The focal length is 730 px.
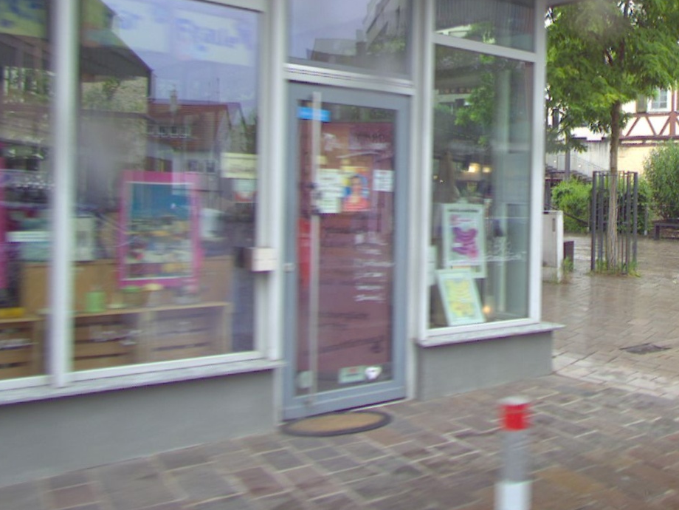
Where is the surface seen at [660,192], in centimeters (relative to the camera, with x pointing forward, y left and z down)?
(2472, -1148, -209)

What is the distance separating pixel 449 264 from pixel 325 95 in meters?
1.69

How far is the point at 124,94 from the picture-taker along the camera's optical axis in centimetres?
433

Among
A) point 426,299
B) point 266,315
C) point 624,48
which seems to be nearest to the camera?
point 426,299

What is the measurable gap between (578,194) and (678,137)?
5944mm

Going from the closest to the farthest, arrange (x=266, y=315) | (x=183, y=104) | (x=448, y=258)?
(x=183, y=104), (x=448, y=258), (x=266, y=315)

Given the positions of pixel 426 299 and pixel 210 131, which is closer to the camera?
pixel 210 131

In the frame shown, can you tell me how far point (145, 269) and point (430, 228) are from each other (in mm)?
1998

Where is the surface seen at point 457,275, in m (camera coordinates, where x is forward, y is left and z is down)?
(5.83, -0.95, 0.16)

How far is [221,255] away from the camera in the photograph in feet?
16.6

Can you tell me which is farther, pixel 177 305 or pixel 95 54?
pixel 177 305

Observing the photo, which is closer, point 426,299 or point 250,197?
point 250,197

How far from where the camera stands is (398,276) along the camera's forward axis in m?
5.28

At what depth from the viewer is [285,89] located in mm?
4732

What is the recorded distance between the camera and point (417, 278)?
536 cm

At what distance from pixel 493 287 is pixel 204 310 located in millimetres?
2586

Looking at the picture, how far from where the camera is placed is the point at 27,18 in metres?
4.08

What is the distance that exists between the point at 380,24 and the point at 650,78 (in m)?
7.63

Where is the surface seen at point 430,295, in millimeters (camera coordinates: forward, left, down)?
(6144, -771, 324)

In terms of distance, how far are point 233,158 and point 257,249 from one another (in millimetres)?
570

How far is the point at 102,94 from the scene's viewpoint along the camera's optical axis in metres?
4.28

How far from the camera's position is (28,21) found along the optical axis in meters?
4.08

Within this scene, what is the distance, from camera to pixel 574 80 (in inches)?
444
